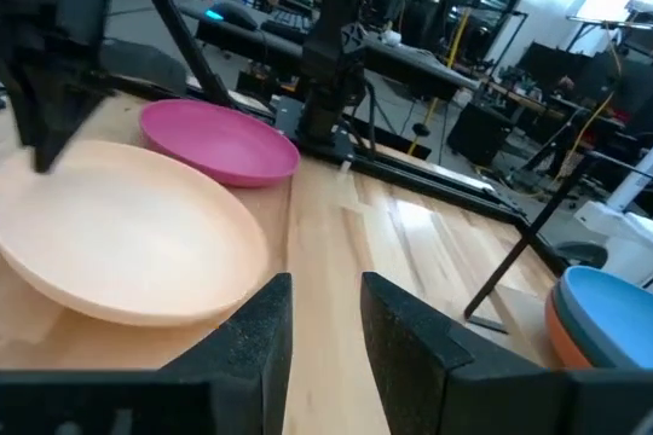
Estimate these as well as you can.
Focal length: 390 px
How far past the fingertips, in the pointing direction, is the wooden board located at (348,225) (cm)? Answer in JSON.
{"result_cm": 32.2}
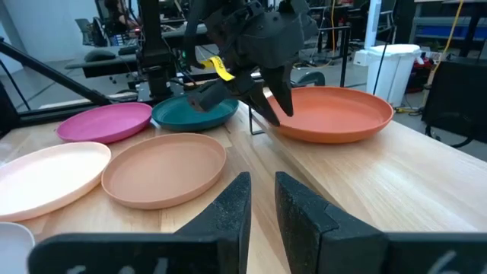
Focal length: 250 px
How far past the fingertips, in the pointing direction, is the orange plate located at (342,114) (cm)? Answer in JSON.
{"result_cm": 31.3}
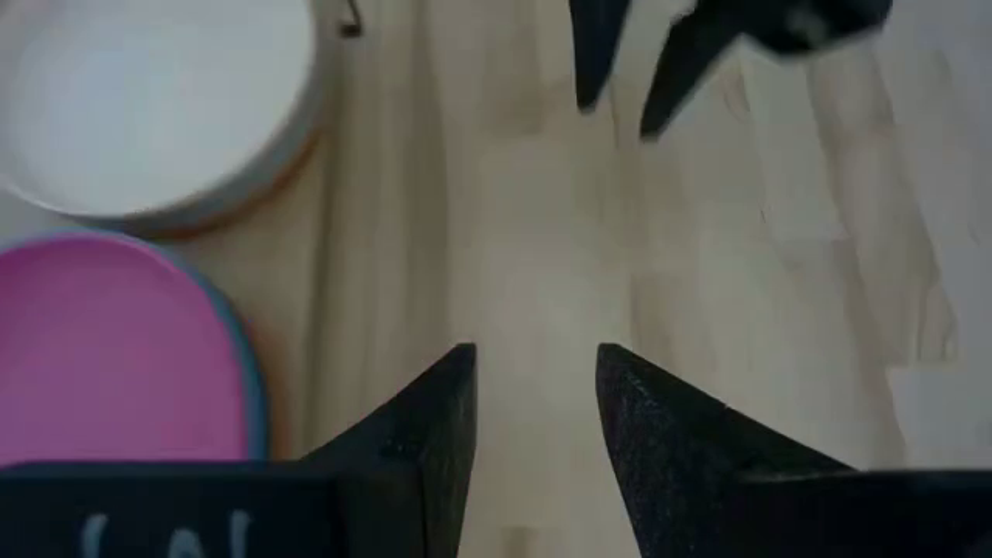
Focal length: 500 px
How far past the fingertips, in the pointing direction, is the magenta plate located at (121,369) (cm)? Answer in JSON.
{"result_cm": 9.3}
